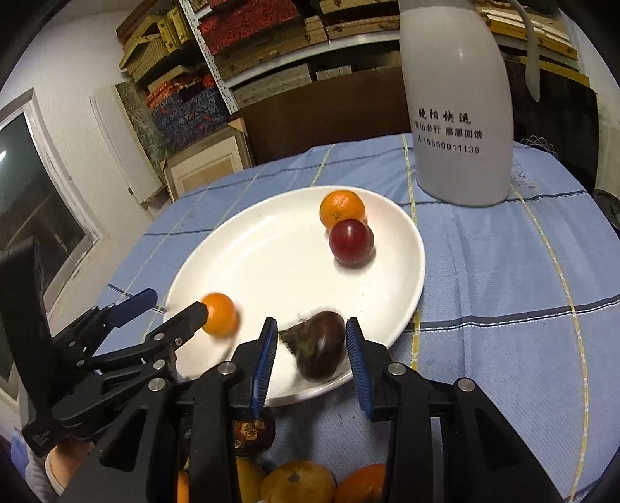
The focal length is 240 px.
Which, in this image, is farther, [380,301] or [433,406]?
[380,301]

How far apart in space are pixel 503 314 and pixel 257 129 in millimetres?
1156

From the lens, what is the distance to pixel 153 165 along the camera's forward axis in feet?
3.849

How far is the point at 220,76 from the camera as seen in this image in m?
0.819

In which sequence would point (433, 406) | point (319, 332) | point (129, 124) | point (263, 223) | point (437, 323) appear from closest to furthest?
point (433, 406) → point (319, 332) → point (437, 323) → point (263, 223) → point (129, 124)

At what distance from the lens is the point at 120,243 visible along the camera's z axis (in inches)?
40.65

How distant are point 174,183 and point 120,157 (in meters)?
0.415

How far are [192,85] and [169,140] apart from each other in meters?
0.394

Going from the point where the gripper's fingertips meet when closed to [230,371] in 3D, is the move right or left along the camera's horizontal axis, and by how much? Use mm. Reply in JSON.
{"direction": "left", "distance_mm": 29}

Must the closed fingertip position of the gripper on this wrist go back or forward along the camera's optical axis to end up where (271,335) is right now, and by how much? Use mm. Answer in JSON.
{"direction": "back", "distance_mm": 25}

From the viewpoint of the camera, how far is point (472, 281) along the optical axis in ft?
0.555

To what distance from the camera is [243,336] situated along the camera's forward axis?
0.656 feet

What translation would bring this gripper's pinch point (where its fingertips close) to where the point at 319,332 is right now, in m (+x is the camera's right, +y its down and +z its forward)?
(0.003, -0.002, -0.014)

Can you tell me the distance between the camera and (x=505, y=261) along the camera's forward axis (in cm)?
16.8

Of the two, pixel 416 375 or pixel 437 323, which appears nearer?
pixel 416 375

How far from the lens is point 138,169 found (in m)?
1.082

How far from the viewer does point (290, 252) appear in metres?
0.263

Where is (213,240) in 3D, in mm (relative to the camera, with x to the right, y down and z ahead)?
(-126, -29, 286)

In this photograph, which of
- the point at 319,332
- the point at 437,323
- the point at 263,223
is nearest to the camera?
the point at 319,332

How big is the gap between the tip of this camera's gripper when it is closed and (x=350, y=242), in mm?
89

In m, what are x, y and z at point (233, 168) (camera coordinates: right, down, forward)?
(-0.396, -0.481, 1.089)

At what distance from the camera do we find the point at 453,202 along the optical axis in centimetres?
24.2

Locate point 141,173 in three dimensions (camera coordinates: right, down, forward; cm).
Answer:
(-104.0, -54.8, 110.5)

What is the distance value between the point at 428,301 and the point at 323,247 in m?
0.120

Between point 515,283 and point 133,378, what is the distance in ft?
0.912

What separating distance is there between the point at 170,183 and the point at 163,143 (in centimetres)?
31.9

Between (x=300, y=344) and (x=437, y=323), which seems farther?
(x=437, y=323)
